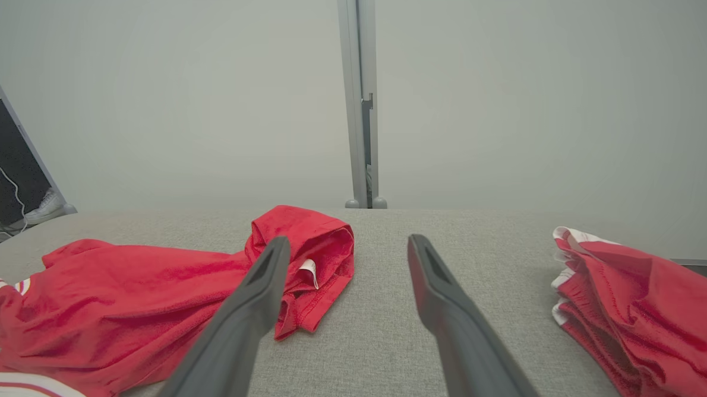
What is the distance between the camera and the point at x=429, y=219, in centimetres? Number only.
44.4
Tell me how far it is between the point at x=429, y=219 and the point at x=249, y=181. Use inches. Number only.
21.9
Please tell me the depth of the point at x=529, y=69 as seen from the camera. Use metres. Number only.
0.617
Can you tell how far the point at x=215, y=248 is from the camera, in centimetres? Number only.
38.4
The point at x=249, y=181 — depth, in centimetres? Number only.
81.4
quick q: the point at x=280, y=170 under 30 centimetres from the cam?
no
